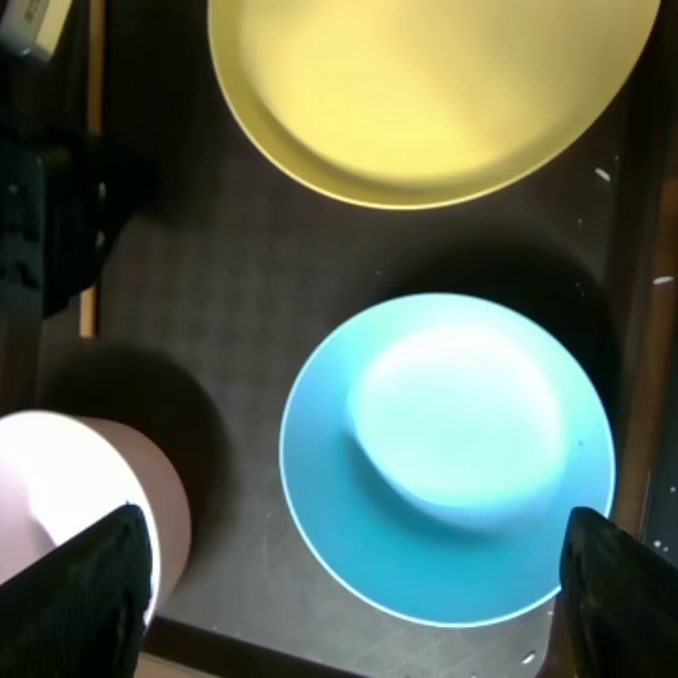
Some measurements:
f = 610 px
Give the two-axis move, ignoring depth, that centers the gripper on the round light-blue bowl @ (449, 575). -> Right by 4.0 cm; down by 11.8 cm.
